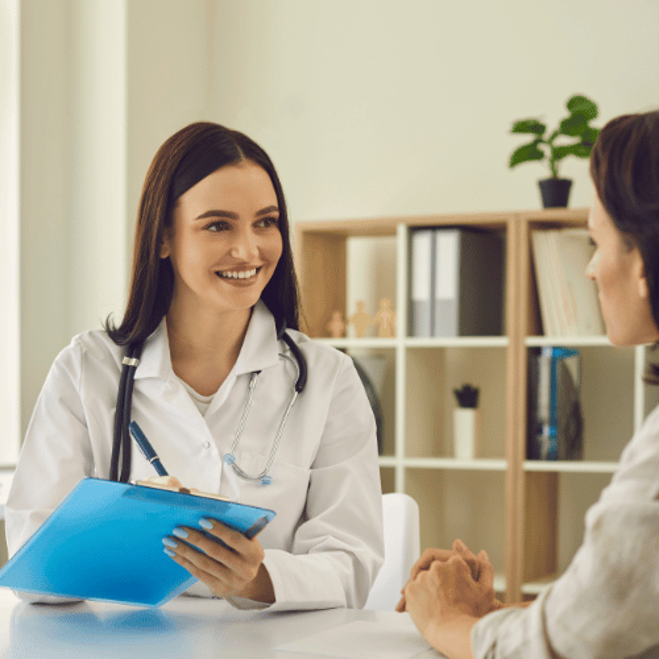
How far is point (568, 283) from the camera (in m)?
2.875
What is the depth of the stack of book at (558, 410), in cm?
287.7
